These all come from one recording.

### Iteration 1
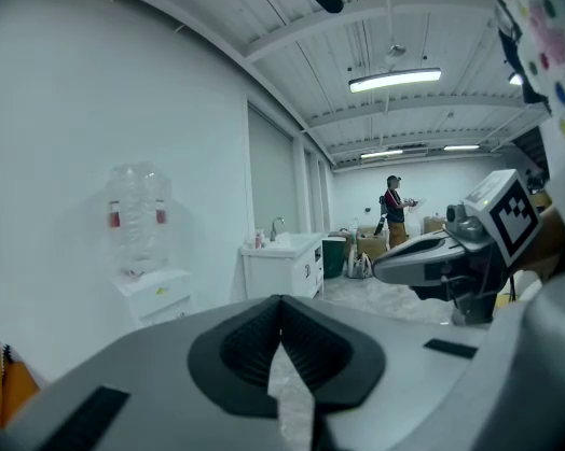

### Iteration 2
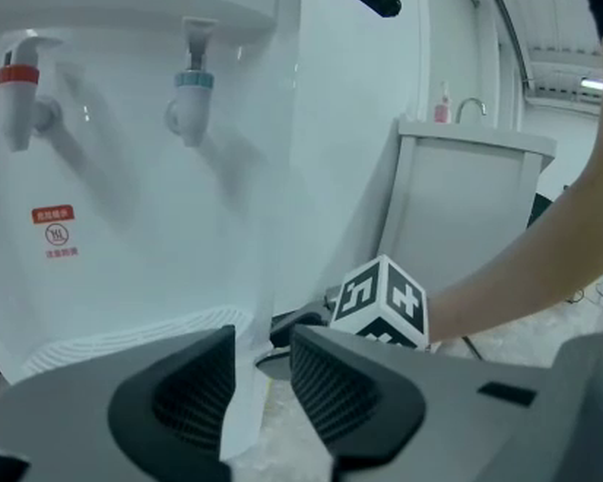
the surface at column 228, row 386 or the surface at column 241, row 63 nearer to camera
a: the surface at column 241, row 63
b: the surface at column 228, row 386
b: the surface at column 228, row 386
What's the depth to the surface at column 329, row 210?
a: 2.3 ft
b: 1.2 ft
a: 2.3 ft
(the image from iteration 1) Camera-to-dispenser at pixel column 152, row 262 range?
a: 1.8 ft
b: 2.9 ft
a: 1.8 ft
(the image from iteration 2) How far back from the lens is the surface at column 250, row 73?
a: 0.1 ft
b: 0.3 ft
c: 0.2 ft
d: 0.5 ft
d: 0.5 ft
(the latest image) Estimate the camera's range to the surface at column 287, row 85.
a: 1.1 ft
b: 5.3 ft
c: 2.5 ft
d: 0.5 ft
d: 0.5 ft
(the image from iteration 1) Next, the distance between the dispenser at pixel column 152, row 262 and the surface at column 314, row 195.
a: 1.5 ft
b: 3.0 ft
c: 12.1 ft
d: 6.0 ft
c: 12.1 ft
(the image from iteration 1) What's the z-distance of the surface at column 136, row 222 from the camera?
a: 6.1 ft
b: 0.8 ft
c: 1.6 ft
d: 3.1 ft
c: 1.6 ft
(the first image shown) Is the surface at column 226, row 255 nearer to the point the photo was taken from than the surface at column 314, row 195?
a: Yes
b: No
a: Yes
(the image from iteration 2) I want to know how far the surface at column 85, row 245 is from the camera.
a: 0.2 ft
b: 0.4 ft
b: 0.4 ft
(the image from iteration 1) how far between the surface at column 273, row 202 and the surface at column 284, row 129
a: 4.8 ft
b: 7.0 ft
a: 4.8 ft
